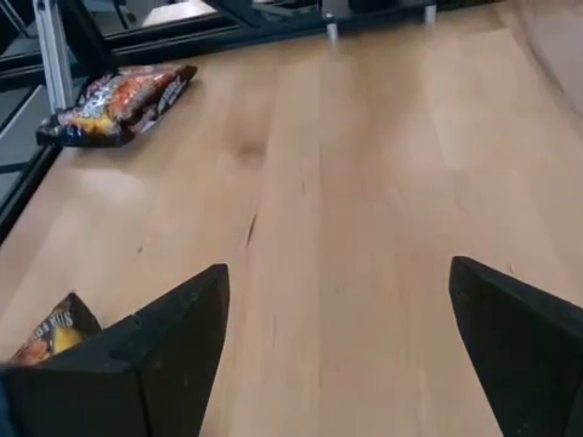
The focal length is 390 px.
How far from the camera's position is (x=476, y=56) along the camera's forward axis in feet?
1.203

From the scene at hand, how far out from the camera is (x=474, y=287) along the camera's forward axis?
0.303 feet

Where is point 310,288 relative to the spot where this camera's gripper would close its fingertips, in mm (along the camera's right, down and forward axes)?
(0, 26, 139)

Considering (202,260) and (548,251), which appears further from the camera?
(202,260)

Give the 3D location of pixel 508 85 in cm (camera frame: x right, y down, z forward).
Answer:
(18.5, -11.3, 33.1)

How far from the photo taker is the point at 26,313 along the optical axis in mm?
284

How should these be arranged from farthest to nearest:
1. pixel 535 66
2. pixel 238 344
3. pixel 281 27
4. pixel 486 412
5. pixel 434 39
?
1. pixel 281 27
2. pixel 434 39
3. pixel 535 66
4. pixel 238 344
5. pixel 486 412

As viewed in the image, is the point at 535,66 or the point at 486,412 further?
the point at 535,66

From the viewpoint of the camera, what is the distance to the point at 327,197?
0.965 ft

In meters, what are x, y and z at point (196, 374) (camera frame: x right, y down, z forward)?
(-0.019, 0.031, 0.079)

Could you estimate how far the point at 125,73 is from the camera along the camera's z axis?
1.409 feet

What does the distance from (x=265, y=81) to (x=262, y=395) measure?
1.037 ft

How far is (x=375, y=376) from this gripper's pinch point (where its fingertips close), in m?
0.122

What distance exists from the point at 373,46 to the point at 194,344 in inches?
16.19

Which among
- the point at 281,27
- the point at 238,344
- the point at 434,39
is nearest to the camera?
the point at 238,344

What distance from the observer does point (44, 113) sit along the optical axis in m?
0.471

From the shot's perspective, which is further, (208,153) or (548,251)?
(208,153)

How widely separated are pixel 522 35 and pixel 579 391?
1.342 ft

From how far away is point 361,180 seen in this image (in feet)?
0.977

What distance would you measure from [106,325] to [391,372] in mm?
186

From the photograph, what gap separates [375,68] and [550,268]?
0.253 m

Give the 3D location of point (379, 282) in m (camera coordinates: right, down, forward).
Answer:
(0.054, 0.039, 0.241)

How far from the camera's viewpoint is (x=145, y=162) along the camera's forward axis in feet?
1.220

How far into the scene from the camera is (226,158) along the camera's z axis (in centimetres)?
34.9

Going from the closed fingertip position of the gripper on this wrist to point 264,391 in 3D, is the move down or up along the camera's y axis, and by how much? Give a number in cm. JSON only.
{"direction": "down", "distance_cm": 7.6}

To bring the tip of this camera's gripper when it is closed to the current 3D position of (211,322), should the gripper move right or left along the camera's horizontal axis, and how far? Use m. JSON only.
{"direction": "left", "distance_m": 0.030}

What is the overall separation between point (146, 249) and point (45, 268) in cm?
8.5
